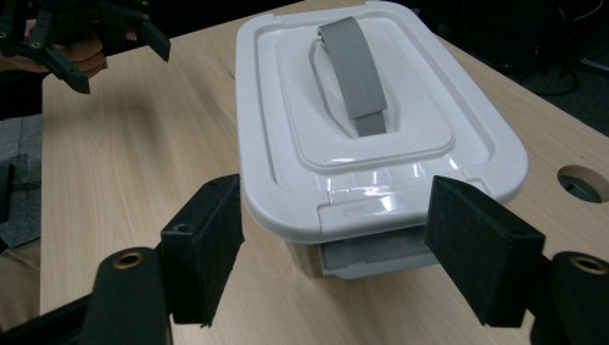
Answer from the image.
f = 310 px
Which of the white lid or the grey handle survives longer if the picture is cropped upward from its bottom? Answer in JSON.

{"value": "the grey handle"}

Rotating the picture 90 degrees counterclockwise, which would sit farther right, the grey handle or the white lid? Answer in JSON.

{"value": "the white lid"}

